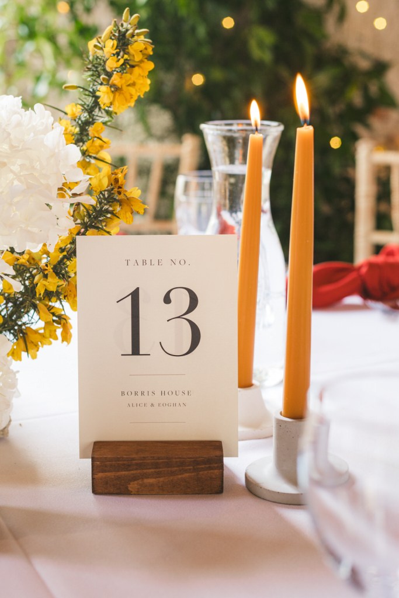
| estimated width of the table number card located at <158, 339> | 124 mm |
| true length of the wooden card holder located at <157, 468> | 101 mm |
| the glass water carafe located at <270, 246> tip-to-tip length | 268 mm |
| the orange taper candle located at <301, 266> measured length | 258 mm |
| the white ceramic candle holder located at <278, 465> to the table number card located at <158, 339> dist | 137 mm |
